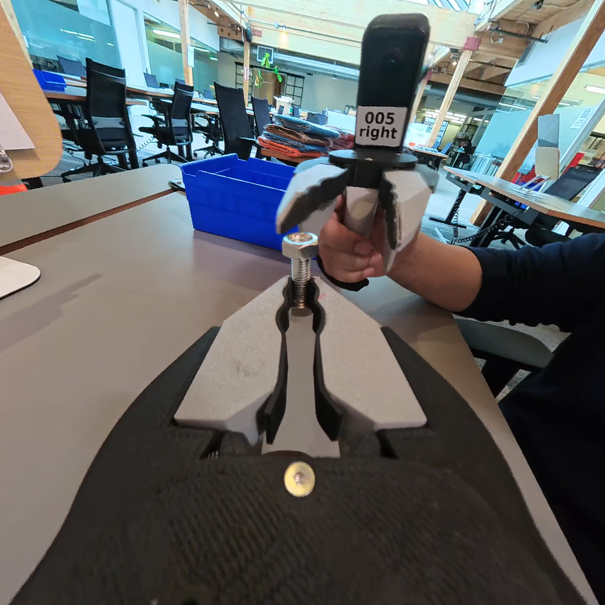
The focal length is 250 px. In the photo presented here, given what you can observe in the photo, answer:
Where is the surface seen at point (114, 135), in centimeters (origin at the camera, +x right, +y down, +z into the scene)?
(-181.2, -160.5, 244.7)

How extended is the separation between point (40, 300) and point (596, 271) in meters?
0.617

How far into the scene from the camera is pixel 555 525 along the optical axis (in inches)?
6.91

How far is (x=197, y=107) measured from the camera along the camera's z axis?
3.752 m

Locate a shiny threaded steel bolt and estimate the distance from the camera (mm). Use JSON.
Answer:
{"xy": [299, 281], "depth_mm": 128}

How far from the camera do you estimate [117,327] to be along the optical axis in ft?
0.815

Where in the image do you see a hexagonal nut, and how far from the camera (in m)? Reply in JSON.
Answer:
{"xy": [300, 245], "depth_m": 0.115}

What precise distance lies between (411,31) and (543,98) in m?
4.699

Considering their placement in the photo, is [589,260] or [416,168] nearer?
[416,168]

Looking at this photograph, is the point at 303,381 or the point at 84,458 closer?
the point at 84,458

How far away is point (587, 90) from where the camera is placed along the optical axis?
3.821m

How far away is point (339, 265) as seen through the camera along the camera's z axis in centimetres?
24.8

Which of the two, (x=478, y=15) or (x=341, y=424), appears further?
(x=478, y=15)

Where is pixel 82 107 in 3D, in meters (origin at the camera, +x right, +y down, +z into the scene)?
(-1.834, -1.624, 2.118)

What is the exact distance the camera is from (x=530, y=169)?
3.557 metres

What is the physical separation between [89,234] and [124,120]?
3.084m

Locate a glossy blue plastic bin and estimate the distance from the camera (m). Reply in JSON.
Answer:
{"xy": [235, 196], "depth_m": 0.392}

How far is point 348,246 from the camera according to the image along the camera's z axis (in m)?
0.232

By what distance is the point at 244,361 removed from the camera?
8.1 cm

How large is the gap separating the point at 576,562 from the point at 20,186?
84.42 inches

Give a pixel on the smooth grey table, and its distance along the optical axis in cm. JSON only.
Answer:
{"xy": [98, 327], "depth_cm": 24.5}
